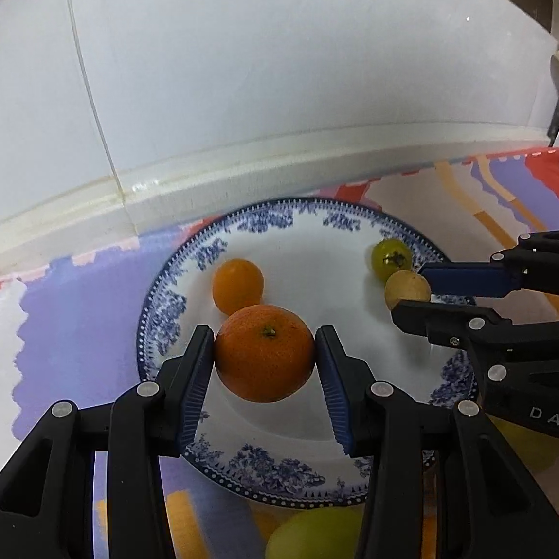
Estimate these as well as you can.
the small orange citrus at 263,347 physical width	4 cm
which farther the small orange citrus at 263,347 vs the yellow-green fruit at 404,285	The yellow-green fruit
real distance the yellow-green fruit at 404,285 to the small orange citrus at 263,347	8 cm
